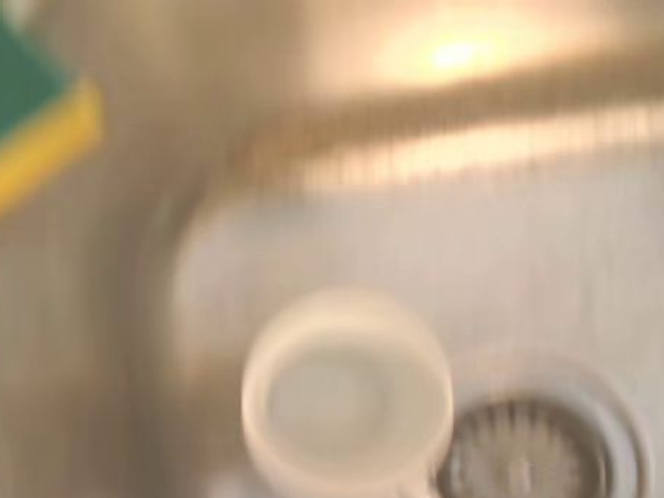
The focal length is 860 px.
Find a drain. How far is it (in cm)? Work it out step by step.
Pixel: (521, 482)
Edges: (439, 476), (605, 476)
Apparent size = 605 − 439 = 166 px
Real size ≈ 7.9 cm
Depth = focal length × real size ÷ apparent size = 860 × 7.9 ÷ 166 = 40.9 cm
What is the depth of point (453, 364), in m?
0.417
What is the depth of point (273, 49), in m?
0.417
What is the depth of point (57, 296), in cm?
41.6
